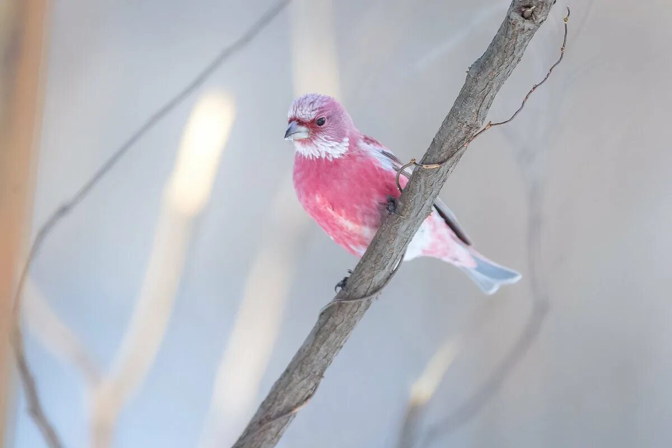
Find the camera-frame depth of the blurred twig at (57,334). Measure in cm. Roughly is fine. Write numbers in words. Forty-eight centimetres
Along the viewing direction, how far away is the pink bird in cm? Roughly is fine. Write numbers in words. Forty-one centimetres
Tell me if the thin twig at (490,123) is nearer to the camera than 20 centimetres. No
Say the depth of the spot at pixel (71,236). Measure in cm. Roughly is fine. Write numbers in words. Forty-nine centimetres
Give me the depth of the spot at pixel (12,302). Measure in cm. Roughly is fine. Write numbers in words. Forty-seven centimetres
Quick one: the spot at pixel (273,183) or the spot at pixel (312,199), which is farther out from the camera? The spot at pixel (273,183)
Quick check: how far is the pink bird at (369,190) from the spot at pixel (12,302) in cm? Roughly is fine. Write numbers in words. Twenty-four centimetres
